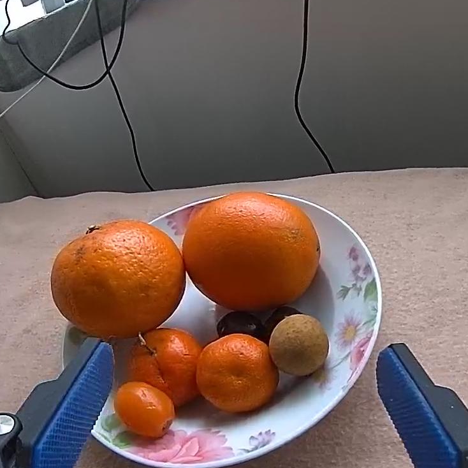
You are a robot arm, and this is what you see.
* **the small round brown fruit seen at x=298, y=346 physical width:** 1.0 in
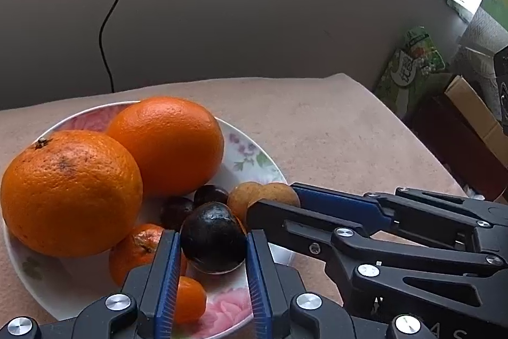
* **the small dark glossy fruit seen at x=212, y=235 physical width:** 0.9 in
